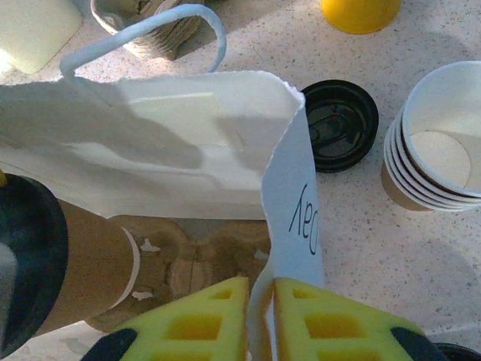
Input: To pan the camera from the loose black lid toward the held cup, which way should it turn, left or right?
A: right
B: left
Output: B: left
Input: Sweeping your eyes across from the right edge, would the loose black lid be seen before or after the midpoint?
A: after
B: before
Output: B: before
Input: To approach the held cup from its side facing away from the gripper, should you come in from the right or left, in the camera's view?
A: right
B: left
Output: B: left
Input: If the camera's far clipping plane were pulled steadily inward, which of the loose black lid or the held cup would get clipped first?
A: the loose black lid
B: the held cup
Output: A: the loose black lid
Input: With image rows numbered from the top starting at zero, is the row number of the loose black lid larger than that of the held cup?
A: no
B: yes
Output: A: no
